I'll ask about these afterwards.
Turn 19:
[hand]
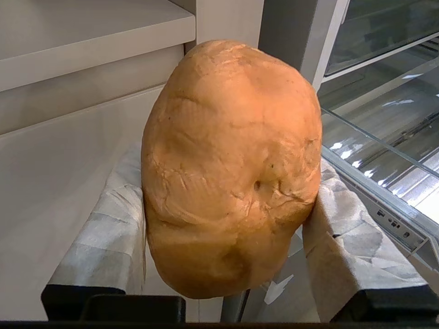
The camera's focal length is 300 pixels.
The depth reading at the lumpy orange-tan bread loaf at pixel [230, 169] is 10.2 cm.
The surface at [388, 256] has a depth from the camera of 9.6 cm.
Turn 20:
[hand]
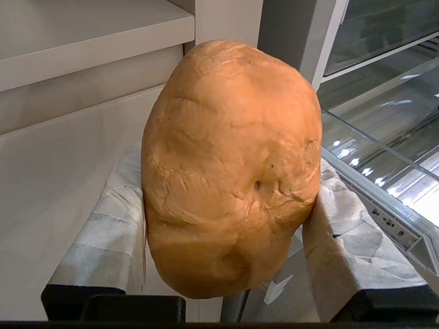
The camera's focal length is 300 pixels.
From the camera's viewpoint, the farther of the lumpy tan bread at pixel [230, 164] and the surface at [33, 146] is the surface at [33, 146].
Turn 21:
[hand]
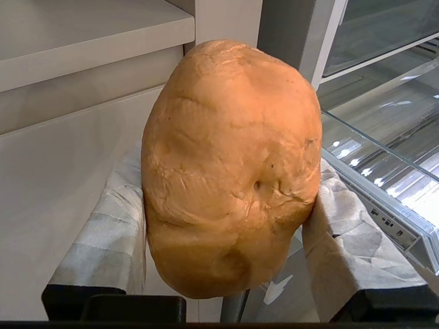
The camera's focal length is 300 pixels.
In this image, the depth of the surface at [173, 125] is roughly 9.9 cm.
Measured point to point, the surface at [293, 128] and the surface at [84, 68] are 16.3 cm apart.
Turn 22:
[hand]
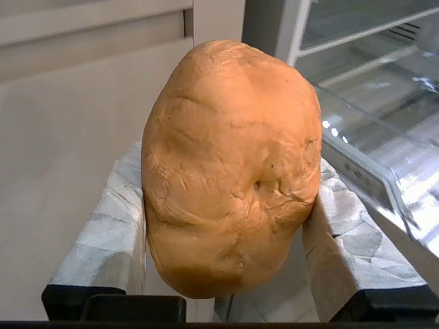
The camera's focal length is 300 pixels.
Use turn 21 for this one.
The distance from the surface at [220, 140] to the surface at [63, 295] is 6.2 cm.
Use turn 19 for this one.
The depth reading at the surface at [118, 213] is 10.5 cm.
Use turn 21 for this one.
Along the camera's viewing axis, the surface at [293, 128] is 10.0 cm out.
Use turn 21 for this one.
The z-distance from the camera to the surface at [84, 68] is 19.9 cm.
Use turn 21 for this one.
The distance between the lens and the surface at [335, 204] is 11.1 cm.
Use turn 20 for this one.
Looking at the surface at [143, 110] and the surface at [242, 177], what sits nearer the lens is the surface at [242, 177].
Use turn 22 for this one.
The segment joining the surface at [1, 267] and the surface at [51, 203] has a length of 9.3 cm.
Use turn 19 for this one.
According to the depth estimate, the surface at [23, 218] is 23.4 cm from the camera.
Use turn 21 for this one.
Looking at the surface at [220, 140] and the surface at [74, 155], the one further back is the surface at [74, 155].
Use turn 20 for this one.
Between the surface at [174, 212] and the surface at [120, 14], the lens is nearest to the surface at [174, 212].
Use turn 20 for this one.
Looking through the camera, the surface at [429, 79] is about 64.1 cm away.
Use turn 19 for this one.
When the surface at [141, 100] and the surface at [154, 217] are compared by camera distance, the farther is the surface at [141, 100].
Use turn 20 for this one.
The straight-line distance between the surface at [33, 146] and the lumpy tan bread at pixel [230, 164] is 17.9 cm.
